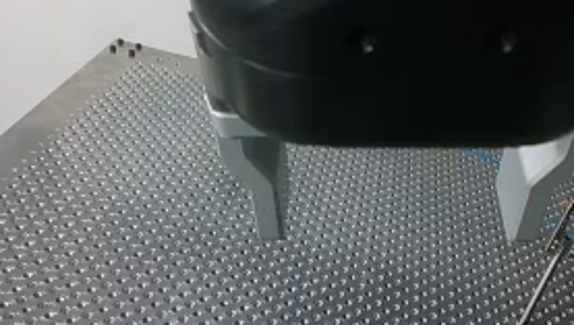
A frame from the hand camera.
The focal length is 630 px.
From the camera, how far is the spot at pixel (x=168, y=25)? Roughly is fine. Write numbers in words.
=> One hundred sixty-one centimetres.
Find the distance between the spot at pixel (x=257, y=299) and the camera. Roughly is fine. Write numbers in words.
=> Sixty-three centimetres.
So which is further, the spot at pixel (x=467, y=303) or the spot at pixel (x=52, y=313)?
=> The spot at pixel (x=467, y=303).
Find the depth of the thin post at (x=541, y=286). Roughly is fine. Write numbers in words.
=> Sixty-two centimetres.
